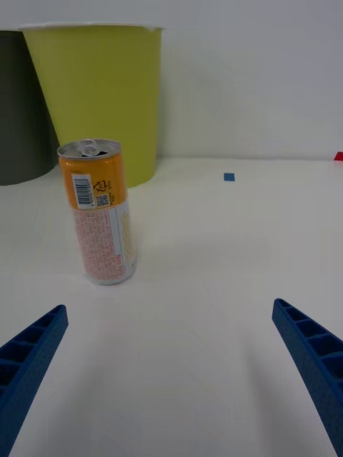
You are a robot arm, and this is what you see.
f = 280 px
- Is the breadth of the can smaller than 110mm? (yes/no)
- Yes
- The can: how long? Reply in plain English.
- The estimate for the length of the can is 140mm.
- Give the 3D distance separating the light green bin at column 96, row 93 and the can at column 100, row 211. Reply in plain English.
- Straight-line distance, the light green bin to the can: 228mm.
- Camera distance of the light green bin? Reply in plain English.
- The light green bin appears at a camera distance of 378mm.
